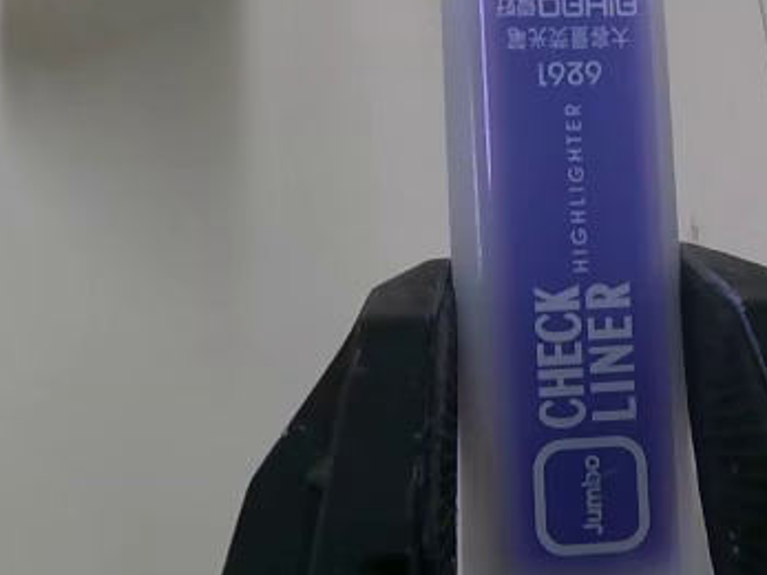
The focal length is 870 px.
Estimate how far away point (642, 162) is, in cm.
8.8
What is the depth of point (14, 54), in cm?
16.9
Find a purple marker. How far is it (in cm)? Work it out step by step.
Position in the image: (573, 427)
Edge pixels: (459, 316), (678, 304)
Size in the image = sqrt((678 - 459)**2 + (316 - 304)**2) = 219 px
True size ~ 2.2 cm
Depth = focal length * true size / size in the image = 870 * 2.2 / 219 = 8.7 cm
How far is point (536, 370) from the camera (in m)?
0.085
